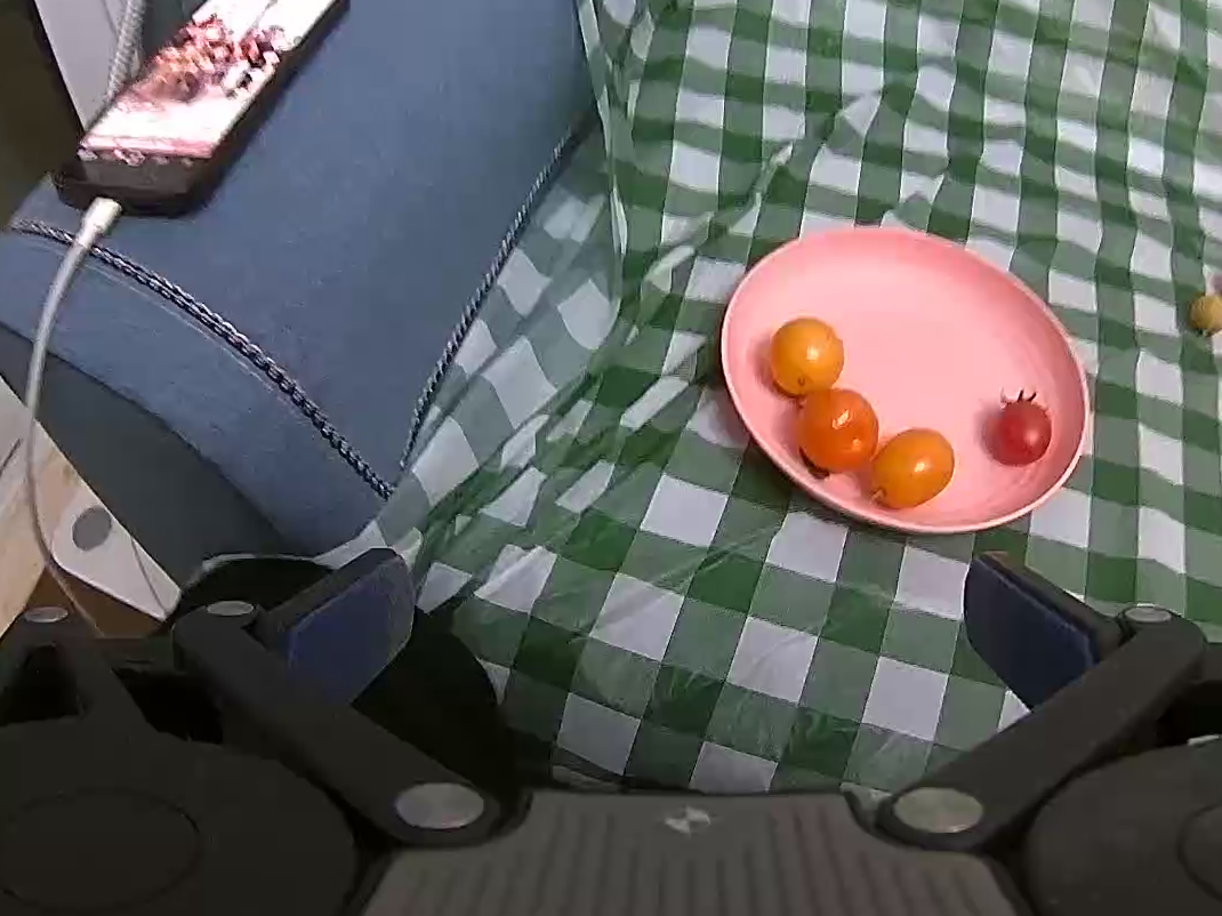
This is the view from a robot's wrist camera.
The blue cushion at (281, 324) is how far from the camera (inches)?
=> That's 10.8 inches.
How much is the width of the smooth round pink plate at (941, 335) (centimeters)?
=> Maybe 19.8 centimeters.
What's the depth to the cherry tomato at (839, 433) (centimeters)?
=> The camera is 38.7 centimeters from the cherry tomato at (839, 433).
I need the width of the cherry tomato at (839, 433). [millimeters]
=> Maybe 38 millimeters.
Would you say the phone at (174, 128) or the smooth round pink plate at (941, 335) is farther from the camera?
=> I think the smooth round pink plate.
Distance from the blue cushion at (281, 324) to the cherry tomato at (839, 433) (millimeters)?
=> 245 millimeters or so.
